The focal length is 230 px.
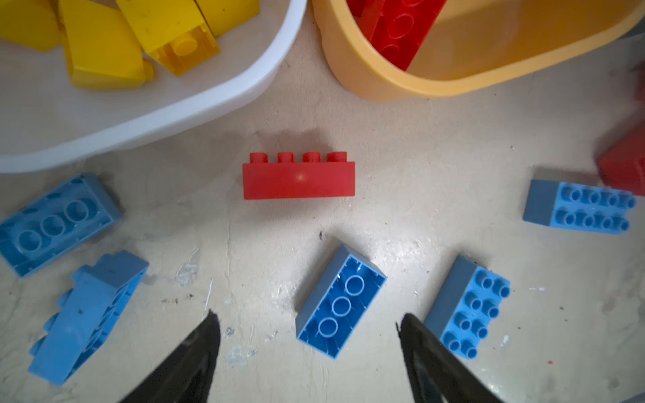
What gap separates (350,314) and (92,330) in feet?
0.493

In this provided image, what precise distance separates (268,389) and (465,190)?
8.24 inches

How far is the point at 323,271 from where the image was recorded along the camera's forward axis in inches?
6.58

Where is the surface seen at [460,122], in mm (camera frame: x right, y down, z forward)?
(107, -50, 163)

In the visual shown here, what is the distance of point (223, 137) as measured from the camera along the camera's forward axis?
147mm

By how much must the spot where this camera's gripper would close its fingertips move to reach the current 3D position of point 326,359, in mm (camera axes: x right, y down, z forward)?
(10, 71, 83)

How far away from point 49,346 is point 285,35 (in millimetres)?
191

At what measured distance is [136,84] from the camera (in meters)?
0.131

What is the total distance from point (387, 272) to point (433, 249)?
4.0 centimetres

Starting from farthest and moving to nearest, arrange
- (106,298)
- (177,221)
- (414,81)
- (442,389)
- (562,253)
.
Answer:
(562,253) → (177,221) → (106,298) → (414,81) → (442,389)

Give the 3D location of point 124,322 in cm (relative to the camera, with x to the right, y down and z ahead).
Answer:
(-13.0, 8.2, 15.6)

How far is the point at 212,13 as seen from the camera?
11.9 centimetres

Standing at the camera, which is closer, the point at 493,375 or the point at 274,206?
the point at 274,206

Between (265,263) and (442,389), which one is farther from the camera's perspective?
(265,263)

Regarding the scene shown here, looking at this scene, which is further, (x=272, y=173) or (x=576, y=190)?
(x=576, y=190)

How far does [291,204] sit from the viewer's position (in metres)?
0.158

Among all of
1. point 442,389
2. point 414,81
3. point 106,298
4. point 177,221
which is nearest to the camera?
point 442,389

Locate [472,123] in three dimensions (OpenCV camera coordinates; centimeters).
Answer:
(11.7, -5.0, 16.4)

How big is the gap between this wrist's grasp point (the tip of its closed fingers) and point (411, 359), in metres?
0.040

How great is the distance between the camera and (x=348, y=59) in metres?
0.110

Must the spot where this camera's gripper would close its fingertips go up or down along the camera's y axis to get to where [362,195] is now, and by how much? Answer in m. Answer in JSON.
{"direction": "up", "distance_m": 0.051}

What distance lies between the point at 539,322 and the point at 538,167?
5.05 inches

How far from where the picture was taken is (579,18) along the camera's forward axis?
0.116m

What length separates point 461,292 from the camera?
0.163 metres

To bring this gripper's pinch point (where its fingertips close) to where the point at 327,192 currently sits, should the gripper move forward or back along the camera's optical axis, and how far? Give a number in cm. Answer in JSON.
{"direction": "forward", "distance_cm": 3.4}

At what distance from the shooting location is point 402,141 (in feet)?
0.525

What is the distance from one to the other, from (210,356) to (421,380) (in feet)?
0.256
